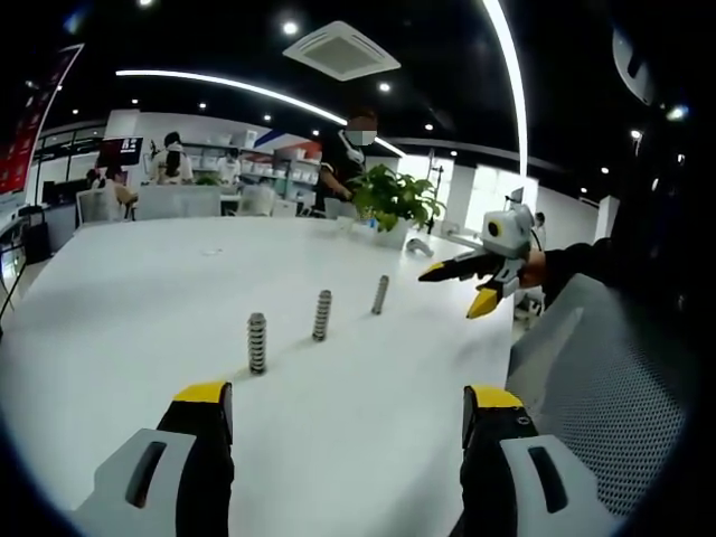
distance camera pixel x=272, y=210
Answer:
Measured from the camera, pixel x=272, y=210 is 9.2 feet away.
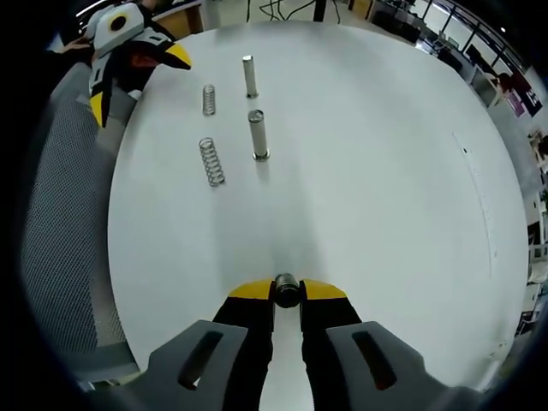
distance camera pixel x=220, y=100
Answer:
Measured from the camera, pixel x=220, y=100 is 0.7 feet away.
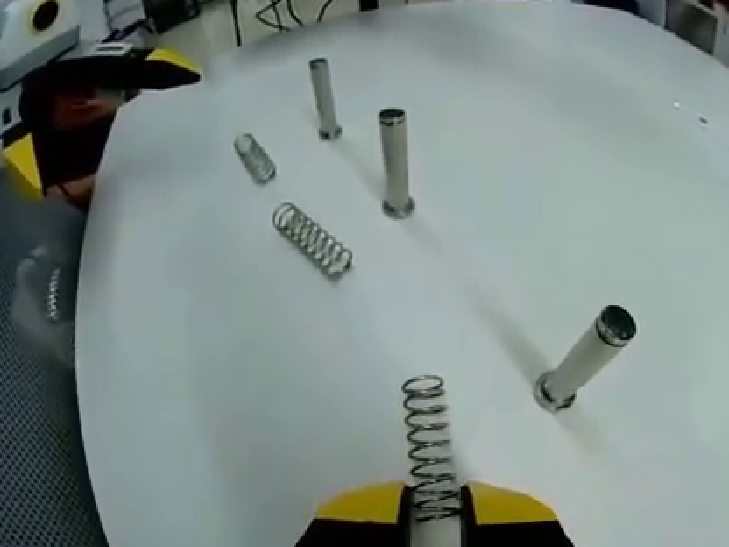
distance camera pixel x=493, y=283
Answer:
Measured from the camera, pixel x=493, y=283 is 0.5 feet away.
